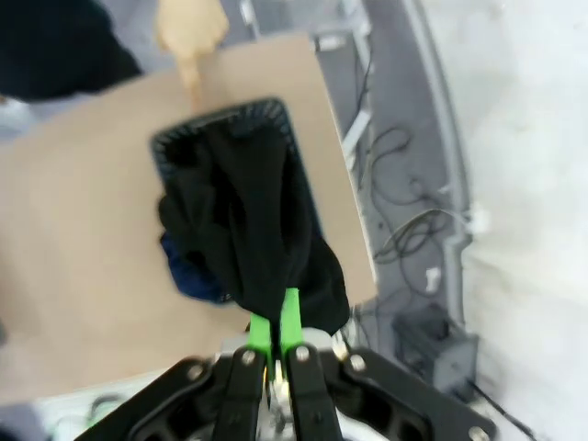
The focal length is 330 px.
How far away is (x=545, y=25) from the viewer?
80.2 cm

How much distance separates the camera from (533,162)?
114.9cm

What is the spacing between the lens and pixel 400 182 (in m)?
1.638

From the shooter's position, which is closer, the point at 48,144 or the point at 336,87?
the point at 48,144

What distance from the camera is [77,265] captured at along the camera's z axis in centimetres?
58.9

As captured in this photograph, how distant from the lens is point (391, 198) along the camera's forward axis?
1.649 meters

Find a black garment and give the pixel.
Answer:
(249, 220)

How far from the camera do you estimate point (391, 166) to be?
161.4 cm

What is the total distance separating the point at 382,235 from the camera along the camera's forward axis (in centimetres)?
167.6

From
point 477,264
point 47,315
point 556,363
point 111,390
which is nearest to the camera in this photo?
point 47,315

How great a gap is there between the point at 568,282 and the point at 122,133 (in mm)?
1605

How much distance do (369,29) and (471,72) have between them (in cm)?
54.8

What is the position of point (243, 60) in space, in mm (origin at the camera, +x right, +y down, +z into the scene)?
(-97, -324, 576)

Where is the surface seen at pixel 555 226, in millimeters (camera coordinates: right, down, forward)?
(1120, -17, 1121)

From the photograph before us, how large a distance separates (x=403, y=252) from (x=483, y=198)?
0.522 m

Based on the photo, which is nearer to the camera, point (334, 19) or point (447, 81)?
point (334, 19)

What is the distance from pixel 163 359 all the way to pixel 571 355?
154.7 cm

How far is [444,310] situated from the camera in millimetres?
1786
